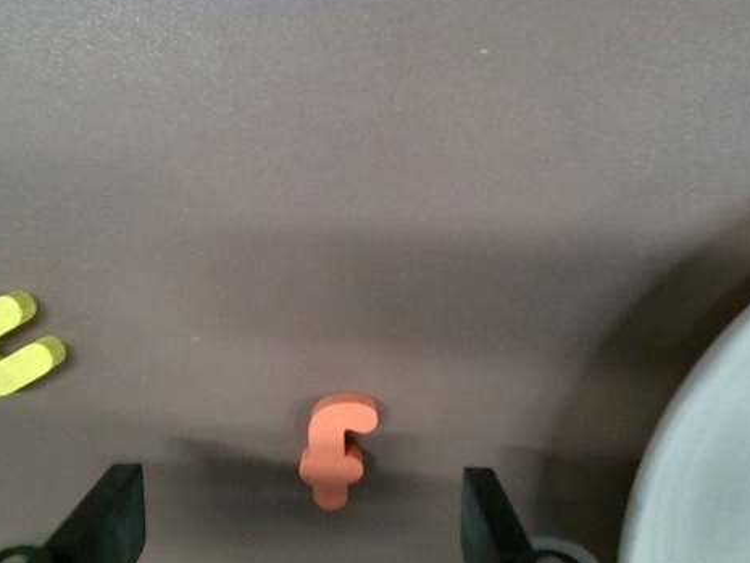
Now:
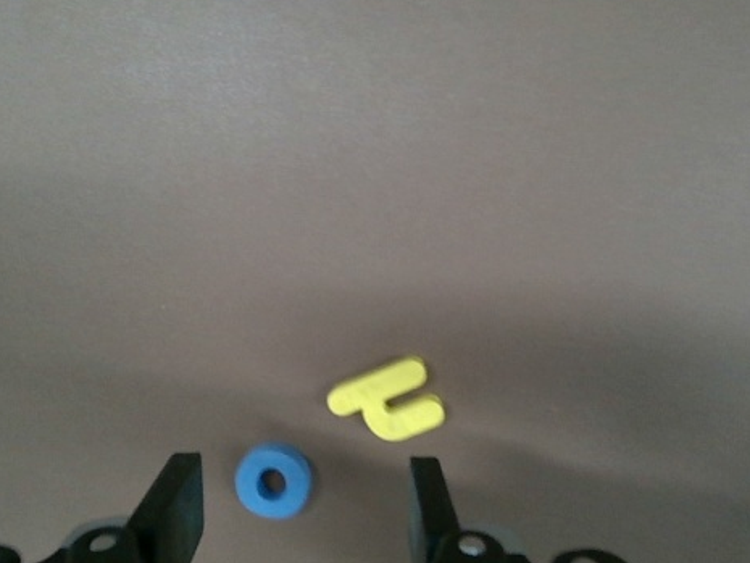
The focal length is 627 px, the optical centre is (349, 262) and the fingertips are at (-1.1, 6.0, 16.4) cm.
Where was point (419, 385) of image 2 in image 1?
[17, 327]
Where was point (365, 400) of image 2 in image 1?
out of view
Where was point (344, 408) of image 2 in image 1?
out of view
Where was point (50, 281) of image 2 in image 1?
out of view
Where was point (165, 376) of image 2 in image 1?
out of view
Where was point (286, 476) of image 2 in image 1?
out of view
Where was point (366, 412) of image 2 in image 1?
out of view
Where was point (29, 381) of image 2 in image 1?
out of view
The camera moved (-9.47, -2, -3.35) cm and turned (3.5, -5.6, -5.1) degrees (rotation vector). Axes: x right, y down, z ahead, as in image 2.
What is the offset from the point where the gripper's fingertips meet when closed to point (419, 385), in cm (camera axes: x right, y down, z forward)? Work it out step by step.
Same point in image 1: (17, 327)
Lens distortion: small
Without the rotation = (17, 327) rotated by (-3.5, 5.6, 5.1) degrees = (84, 336)
Shift in x = 84 - 419 = -335 px
Pixels from centre = 84 - 349 = -265 px
Depth = (focal length * move right - pixels from centre * move ahead) / shift = (627 * (-9.47) - (-265) * (-3.35)) / (-335) = (-5937.69 - 887.75) / (-335) = -6825.44 / (-335) = 20.4 cm
Right of the camera = (x - centre x) * depth / focal length = (419 - 349) * 20.4 / 627 = 2.3 cm
Down from the camera = (y - centre y) * depth / focal length = (385 - 262) * 20.4 / 627 = 4.0 cm
From the fingertips = (right, down, depth) - fingertips = (2.3, 4.0, 20.4) - (-1.1, 6.0, 16.4) = (3.4, -2.0, 4.0) cm
Between the fingers? no
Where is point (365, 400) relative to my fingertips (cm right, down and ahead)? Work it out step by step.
Same point in image 1: out of view, so can't triangulate
Depth: about 20.5 cm
Right of the camera = (x - centre x) * depth / focal length = (365 - 349) * 20.5 / 627 = 0.5 cm
Down from the camera = (y - centre y) * depth / focal length = (400 - 262) * 20.5 / 627 = 4.5 cm
From the fingertips = (right, down, depth) - fingertips = (0.5, 4.5, 20.5) - (-1.1, 6.0, 16.4) = (1.6, -1.5, 4.1) cm
Between the fingers? no
